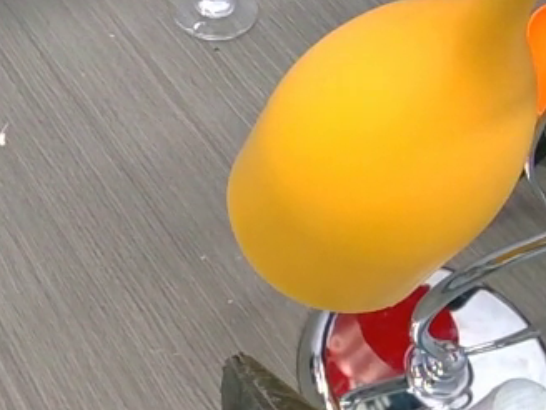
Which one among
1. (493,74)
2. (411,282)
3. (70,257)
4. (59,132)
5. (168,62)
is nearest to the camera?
(493,74)

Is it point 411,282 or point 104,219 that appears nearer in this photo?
point 411,282

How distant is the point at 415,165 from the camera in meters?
0.201

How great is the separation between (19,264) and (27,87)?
0.149 meters

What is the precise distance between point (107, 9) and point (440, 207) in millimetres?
434

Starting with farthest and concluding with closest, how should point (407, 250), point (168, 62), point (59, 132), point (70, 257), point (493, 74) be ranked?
point (168, 62)
point (59, 132)
point (70, 257)
point (407, 250)
point (493, 74)

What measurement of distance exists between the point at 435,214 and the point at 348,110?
0.124ft

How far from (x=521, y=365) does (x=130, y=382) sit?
22.6 centimetres

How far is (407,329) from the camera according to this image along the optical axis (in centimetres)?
43.9

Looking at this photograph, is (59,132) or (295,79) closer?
(295,79)

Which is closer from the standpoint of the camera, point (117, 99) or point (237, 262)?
point (237, 262)

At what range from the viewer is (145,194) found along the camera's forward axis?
485 mm

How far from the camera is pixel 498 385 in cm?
43.6

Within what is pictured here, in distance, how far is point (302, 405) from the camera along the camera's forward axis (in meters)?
0.113

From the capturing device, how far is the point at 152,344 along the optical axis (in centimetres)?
42.7

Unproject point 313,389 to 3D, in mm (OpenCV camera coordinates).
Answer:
(22, 106, 421)

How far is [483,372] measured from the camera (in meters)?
0.439

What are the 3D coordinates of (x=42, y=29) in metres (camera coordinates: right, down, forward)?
(-0.179, -0.137, 0.551)

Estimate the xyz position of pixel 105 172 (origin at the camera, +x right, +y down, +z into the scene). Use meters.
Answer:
(-0.115, -0.023, 0.489)

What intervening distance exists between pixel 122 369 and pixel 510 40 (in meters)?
0.298

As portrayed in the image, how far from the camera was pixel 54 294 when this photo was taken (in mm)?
431

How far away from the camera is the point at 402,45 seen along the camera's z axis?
0.197 meters

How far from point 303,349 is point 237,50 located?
0.248m
